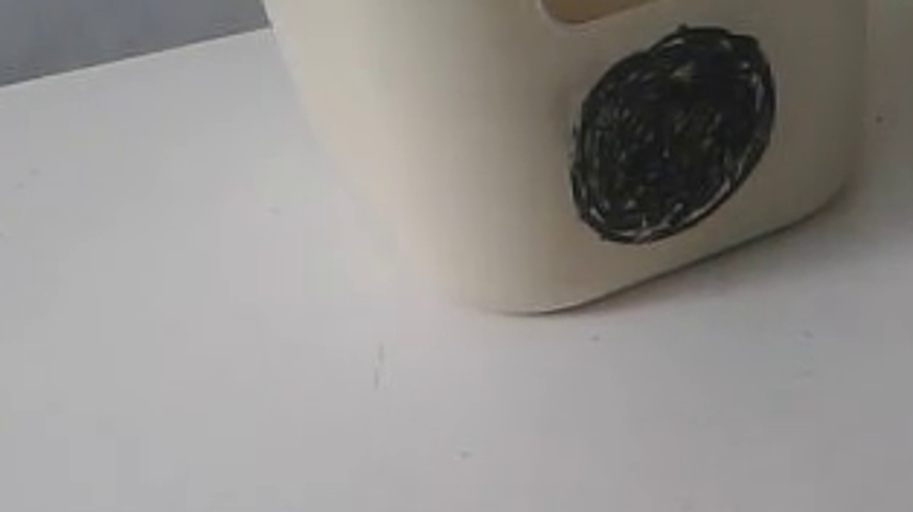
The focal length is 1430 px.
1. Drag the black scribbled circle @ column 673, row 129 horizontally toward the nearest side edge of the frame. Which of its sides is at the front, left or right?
Right
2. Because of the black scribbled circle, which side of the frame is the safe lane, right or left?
Left
